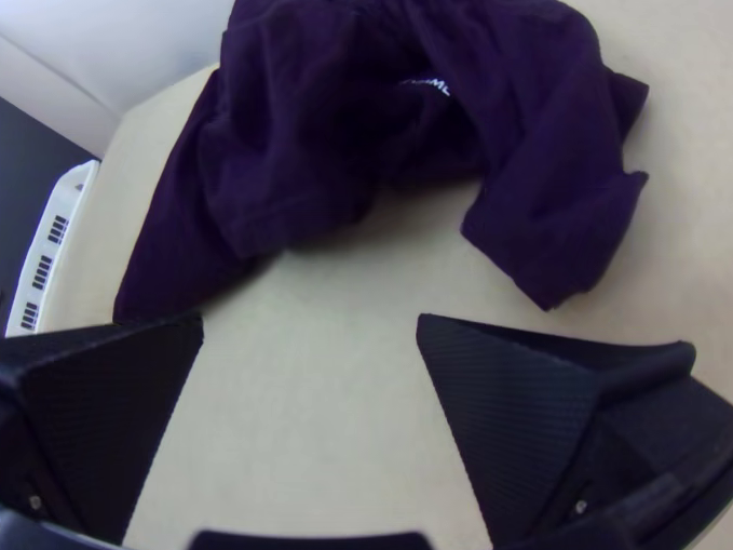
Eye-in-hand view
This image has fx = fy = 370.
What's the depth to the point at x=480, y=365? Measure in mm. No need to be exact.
Around 81 mm
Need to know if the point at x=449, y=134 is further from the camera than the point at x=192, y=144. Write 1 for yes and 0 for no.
0
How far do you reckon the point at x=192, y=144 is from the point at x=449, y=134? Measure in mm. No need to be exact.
Around 166 mm
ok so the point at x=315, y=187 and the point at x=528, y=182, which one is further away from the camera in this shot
The point at x=315, y=187
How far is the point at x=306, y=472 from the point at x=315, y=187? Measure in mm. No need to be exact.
Around 160 mm
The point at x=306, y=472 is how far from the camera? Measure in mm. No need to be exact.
Around 192 mm
